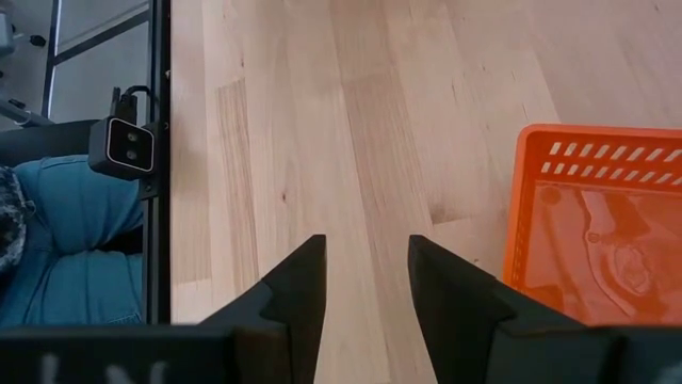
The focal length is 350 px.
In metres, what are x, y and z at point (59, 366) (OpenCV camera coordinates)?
(-0.029, 0.018, 0.036)

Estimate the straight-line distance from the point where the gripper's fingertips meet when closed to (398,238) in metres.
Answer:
0.14

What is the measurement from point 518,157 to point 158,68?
14.38 inches

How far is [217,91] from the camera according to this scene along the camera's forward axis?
33.8cm

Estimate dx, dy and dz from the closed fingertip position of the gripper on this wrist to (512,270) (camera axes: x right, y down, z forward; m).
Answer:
(0.072, 0.019, 0.058)

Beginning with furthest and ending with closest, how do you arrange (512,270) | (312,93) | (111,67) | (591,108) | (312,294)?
(111,67) → (312,93) → (591,108) → (512,270) → (312,294)

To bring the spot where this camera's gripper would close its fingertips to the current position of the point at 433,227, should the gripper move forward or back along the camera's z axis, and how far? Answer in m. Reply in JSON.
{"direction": "forward", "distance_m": 0.128}

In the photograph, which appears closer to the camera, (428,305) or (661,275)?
(428,305)

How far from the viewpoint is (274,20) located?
0.33 m

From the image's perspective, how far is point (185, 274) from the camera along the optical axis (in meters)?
0.30

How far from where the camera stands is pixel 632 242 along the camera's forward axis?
0.19 metres

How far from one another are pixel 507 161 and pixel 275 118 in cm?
18.9

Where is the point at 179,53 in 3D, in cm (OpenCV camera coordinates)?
(-17.3, -15.0, 37.2)

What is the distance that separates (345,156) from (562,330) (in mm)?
231

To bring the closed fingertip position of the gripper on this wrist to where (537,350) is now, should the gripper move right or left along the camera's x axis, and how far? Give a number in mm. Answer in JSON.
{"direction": "right", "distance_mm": 19}

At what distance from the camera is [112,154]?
29.2 centimetres

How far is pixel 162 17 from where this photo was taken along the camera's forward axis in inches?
15.47

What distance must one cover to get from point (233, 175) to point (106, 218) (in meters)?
0.34

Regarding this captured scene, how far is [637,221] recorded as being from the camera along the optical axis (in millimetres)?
195

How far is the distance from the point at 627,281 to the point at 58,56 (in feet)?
7.38

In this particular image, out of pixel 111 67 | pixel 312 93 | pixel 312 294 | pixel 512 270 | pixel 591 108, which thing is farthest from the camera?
pixel 111 67

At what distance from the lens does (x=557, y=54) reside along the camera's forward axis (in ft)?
0.76

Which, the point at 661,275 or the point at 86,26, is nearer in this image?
the point at 661,275

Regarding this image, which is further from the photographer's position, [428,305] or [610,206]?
[610,206]

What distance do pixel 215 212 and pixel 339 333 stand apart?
5.86 inches

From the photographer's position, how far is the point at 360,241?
0.25 m

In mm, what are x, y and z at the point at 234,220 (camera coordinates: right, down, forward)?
(-90, 23, 296)
